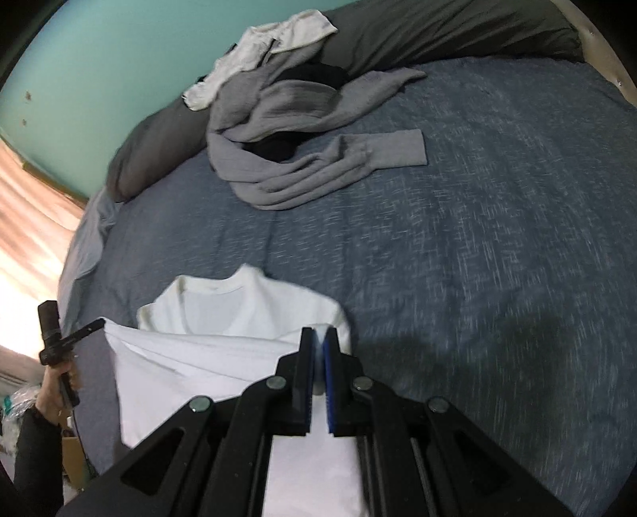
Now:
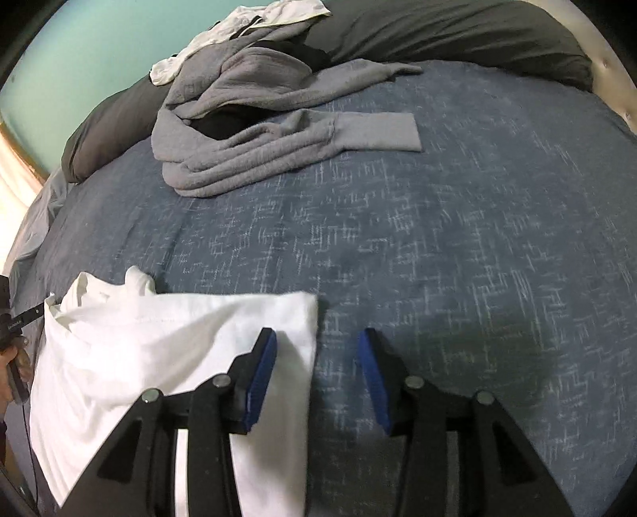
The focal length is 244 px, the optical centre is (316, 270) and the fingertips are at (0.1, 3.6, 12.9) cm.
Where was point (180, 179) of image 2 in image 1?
[259, 198]
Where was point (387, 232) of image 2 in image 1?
[407, 226]
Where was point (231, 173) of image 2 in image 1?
[301, 193]
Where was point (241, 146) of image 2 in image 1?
[302, 171]
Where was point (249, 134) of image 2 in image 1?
[306, 161]
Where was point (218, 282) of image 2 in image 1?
[310, 267]
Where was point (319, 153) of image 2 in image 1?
[359, 173]
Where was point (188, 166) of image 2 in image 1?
[263, 188]
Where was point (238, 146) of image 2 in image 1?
[300, 171]
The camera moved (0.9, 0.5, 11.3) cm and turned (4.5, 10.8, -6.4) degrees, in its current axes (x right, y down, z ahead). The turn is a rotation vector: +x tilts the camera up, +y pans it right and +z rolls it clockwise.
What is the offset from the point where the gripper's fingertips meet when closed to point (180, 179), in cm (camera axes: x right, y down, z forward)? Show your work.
Same point in image 1: (259, 198)
Lens distortion: too large to triangulate
Depth ≈ 22.4 cm
Right of the camera ≈ -15.0 cm
Down from the camera ≈ -10.0 cm
From the fingertips = (right, down, depth) − fingertips = (-15.0, -10.0, 22.4) − (0.1, 3.6, 12.9) = (-15.1, -13.6, 9.5) cm
Is that point where the fingertips would close? no
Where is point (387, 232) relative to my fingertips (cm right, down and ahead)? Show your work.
Same point in image 1: (407, 226)
Lens distortion: too large to triangulate
Depth ≈ 14.3 cm
Right of the camera ≈ 4.3 cm
Down from the camera ≈ -2.3 cm
From the fingertips = (right, down, depth) − fingertips = (4.3, -2.3, 14.3) − (0.1, 3.6, 12.9) = (4.2, -5.9, 1.4) cm
Is that point where the fingertips would close? no
